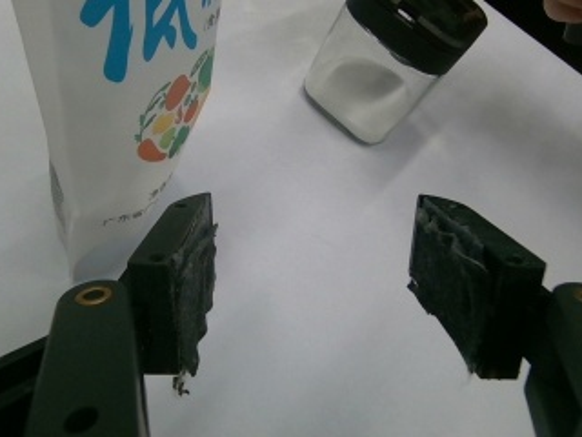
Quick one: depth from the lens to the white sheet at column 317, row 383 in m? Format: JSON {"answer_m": 0.178}
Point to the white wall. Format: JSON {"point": null}
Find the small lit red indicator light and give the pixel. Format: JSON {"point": null}
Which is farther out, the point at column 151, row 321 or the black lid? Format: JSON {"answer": "black lid"}
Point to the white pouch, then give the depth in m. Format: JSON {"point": [119, 119], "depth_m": 0.110}
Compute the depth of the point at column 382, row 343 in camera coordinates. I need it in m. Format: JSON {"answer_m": 0.202}
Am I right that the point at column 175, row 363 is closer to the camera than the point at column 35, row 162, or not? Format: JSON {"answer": true}
